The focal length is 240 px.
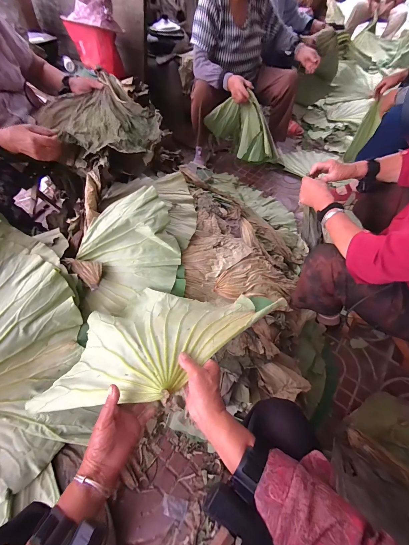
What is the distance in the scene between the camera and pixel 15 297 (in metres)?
0.582

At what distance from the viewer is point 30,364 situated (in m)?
0.586

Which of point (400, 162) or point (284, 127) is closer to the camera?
point (400, 162)

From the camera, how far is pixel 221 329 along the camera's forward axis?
45.6cm

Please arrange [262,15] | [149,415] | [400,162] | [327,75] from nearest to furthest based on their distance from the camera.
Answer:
1. [149,415]
2. [400,162]
3. [262,15]
4. [327,75]

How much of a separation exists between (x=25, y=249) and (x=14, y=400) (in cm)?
38.1

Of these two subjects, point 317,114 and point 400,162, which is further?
point 317,114

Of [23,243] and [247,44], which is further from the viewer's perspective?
[247,44]

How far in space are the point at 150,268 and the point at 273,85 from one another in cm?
126.3

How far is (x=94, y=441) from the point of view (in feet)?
1.135

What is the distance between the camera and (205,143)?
144.0cm

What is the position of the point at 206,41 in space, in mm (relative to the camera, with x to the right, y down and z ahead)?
(10, -1093, 1124)

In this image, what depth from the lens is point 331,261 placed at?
1.895 ft

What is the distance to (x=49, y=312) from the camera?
583mm

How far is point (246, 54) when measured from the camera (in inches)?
47.30

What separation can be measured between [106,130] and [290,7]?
1806 millimetres

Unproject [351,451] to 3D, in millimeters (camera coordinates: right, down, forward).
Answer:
(379, 462, 612)

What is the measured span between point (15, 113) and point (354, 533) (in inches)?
50.57

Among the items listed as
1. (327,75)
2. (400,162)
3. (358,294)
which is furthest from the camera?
(327,75)

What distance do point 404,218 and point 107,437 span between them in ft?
2.710

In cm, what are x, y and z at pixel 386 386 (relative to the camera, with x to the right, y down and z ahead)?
(61.3, 38.5, 80.1)

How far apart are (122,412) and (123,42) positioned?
1.672m

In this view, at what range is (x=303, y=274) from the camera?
0.647m
